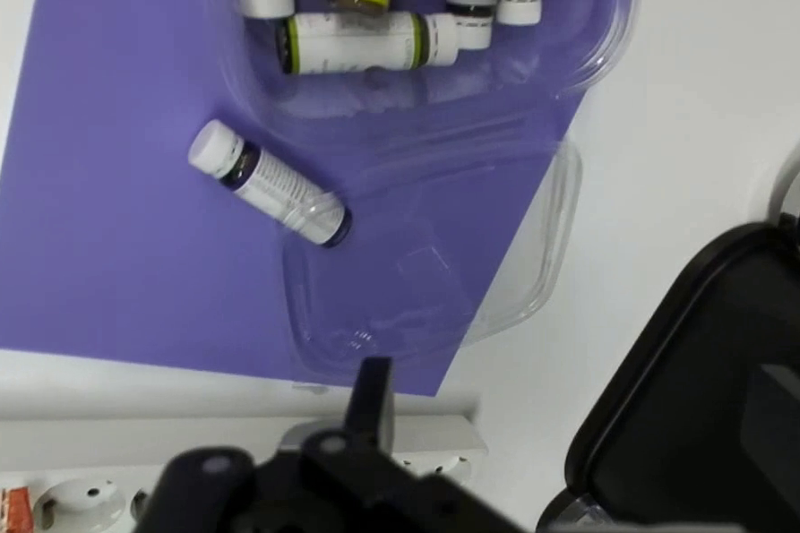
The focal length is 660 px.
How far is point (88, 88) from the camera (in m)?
0.267
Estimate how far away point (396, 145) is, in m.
0.346
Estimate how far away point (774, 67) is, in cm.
44.7
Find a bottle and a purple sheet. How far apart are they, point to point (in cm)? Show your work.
Bottle: pixel (233, 159), depth ≈ 28.8 cm
Purple sheet: pixel (133, 271), depth ≈ 31.4 cm
Difference in the image plane ≈ 7.4 cm
Depth difference = 31.4 − 28.8 = 2.6 cm
Straight-line distance = √(difference in the image plane² + depth difference²) = √(7.4² + 2.6²) = 7.8 cm
